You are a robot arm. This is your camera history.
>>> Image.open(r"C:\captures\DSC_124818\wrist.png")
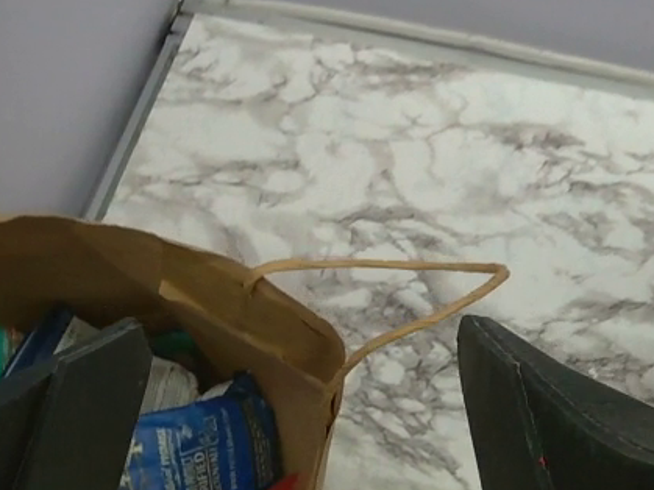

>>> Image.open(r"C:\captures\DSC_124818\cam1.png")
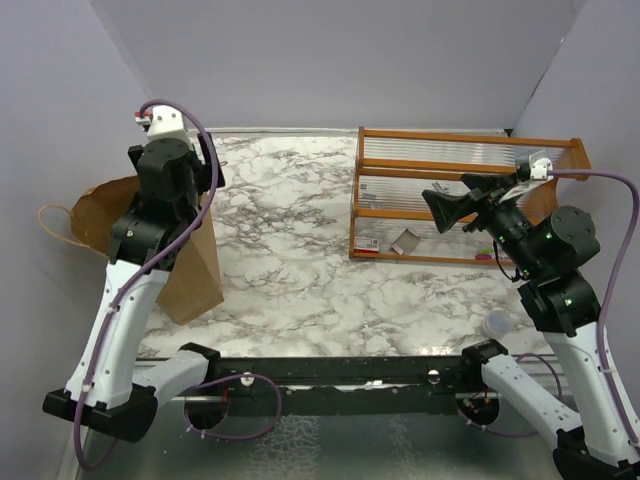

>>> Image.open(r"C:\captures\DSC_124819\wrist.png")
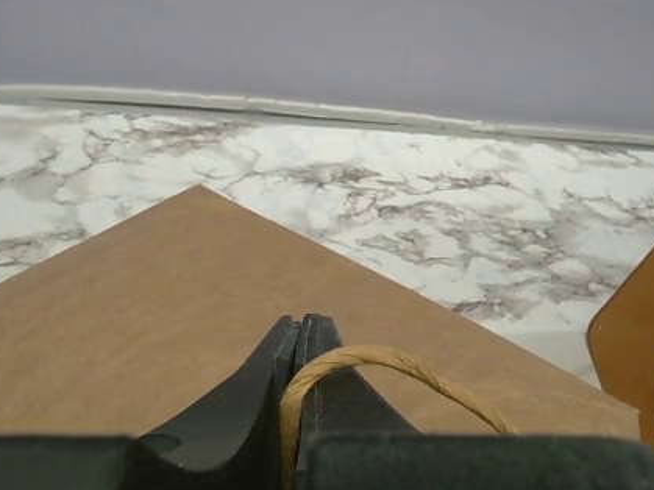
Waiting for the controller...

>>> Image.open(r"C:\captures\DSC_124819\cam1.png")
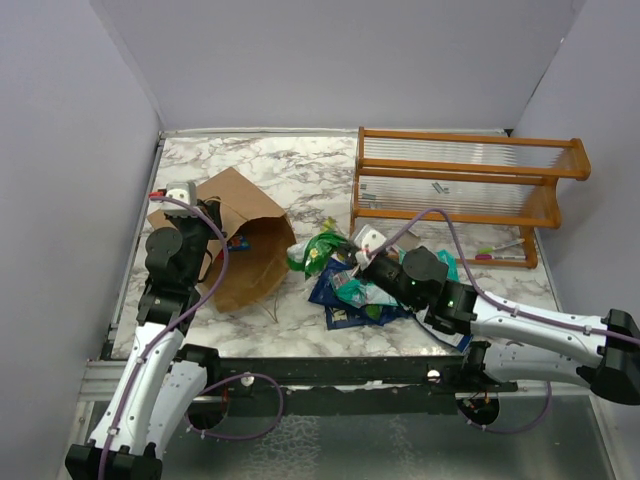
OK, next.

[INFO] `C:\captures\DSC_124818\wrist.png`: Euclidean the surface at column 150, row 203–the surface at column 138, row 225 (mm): 25
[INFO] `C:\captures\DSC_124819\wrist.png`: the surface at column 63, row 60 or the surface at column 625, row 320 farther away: surface at column 63, row 60
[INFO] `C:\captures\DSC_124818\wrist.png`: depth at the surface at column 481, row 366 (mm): 127
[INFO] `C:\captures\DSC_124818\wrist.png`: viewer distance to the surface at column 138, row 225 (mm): 570
